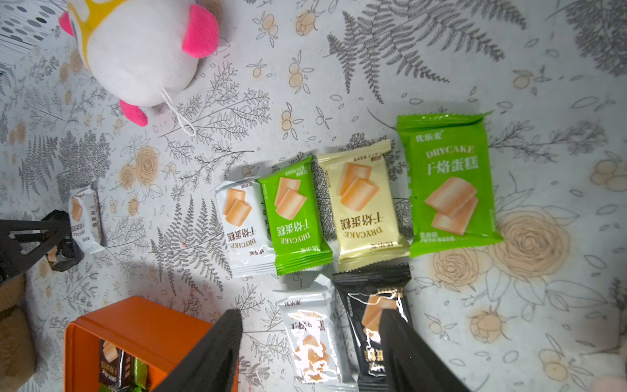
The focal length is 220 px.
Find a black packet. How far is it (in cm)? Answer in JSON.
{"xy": [371, 289], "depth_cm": 15.3}
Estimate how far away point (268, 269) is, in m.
0.195
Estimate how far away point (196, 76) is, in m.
0.236
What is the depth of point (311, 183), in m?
0.175
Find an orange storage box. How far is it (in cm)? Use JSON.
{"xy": [157, 334], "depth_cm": 21.1}
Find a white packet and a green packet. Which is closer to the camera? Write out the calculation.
White packet: at (83, 198), depth ≈ 29.8 cm
Green packet: at (445, 140), depth ≈ 13.5 cm
Comparison: 13.5 < 29.8
Answer: green packet
